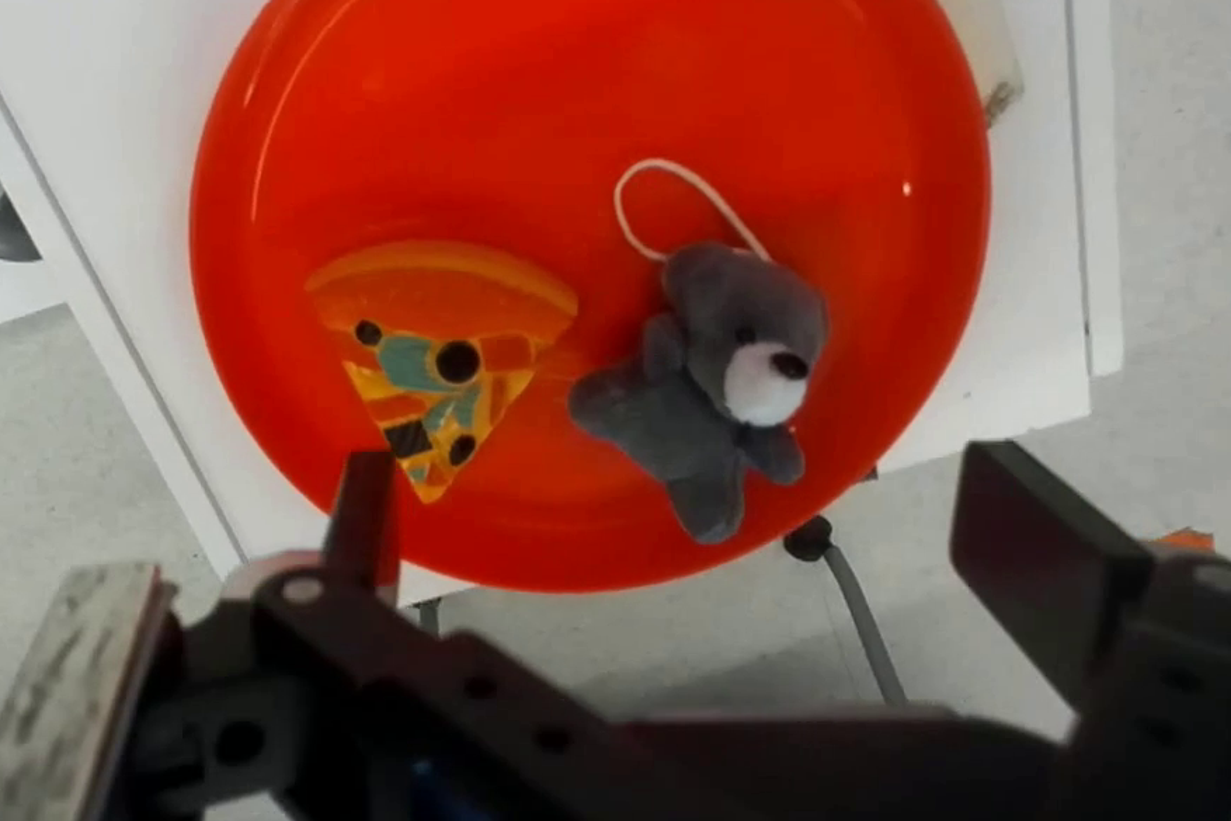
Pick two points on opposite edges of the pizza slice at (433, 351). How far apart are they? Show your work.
Real size ≈ 5.7 cm
Edge pixels: (358, 396), (557, 279)
Size in pixels = √((557 - 358)² + (396 - 279)²) = 231 px
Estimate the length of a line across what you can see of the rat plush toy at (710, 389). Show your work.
Real size ≈ 5.8 cm
Edge pixels: (638, 464), (811, 288)
Size in pixels = √((811 - 638)² + (464 - 288)²) = 247 px
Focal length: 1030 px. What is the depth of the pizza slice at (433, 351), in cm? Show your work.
Distance from the camera = focal length × real size / size in pixels = 1030 × 5.7 / 231 = 25.4 cm
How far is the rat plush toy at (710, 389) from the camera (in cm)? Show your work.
Distance from the camera = focal length × real size / size in pixels = 1030 × 5.8 / 247 = 24.2 cm
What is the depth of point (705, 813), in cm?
7.4
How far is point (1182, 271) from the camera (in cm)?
111.2
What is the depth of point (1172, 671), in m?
0.092
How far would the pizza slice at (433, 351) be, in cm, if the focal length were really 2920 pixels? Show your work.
Distance from the camera = focal length × real size / size in pixels = 2920 × 5.7 / 231 = 72.1 cm
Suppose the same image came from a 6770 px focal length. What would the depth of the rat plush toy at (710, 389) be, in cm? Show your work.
Distance from the camera = focal length × real size / size in pixels = 6770 × 5.8 / 247 = 159.0 cm
